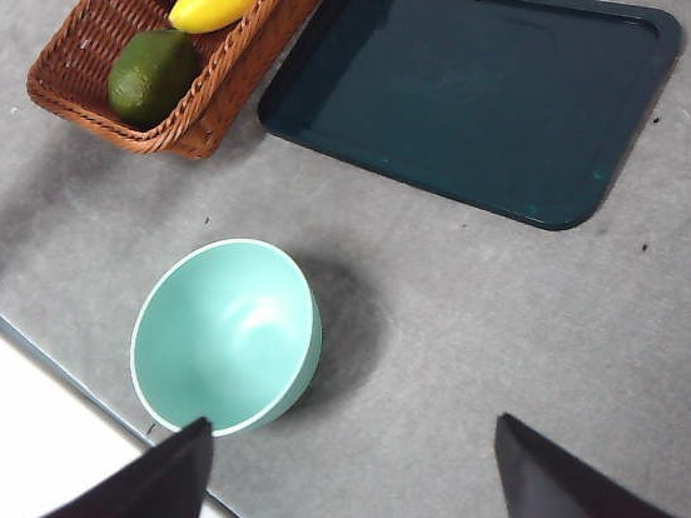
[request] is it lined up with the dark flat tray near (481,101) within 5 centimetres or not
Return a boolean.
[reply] False
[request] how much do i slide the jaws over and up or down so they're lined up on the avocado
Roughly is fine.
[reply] Left by 16 centimetres, up by 8 centimetres
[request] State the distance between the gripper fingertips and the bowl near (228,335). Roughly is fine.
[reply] About 27 centimetres
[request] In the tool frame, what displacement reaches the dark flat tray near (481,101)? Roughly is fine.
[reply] Right by 9 centimetres, up by 6 centimetres, forward by 30 centimetres
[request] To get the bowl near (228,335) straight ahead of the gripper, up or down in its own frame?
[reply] Down
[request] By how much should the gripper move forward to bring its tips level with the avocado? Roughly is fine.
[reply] About 37 centimetres
